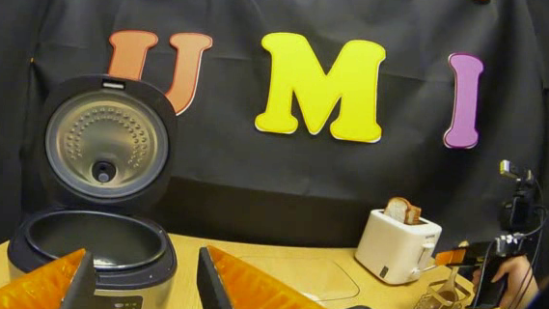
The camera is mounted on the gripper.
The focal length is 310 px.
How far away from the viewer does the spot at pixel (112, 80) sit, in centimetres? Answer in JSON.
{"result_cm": 36.8}
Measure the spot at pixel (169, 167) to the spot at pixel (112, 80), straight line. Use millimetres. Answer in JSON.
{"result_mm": 182}
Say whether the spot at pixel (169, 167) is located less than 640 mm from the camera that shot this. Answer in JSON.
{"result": true}
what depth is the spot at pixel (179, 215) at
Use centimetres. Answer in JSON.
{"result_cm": 79.9}
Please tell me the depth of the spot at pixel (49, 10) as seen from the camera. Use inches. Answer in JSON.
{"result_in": 27.9}
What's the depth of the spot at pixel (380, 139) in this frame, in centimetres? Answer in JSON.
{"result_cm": 76.7}
